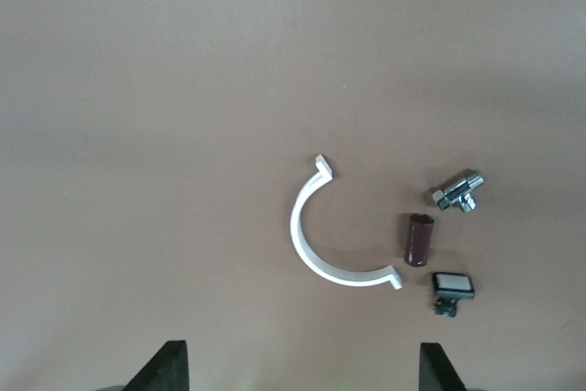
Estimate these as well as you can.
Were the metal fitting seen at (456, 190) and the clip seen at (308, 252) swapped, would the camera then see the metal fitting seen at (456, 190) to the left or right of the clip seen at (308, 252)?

left

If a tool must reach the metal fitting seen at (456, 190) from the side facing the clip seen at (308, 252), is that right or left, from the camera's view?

left

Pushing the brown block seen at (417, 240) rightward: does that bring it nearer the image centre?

no

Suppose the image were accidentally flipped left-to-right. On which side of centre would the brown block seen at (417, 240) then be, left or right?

left

